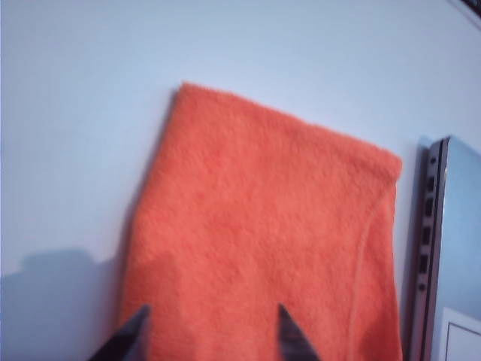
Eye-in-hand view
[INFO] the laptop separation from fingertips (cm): 21
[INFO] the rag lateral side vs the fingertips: right
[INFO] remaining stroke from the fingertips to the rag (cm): 8
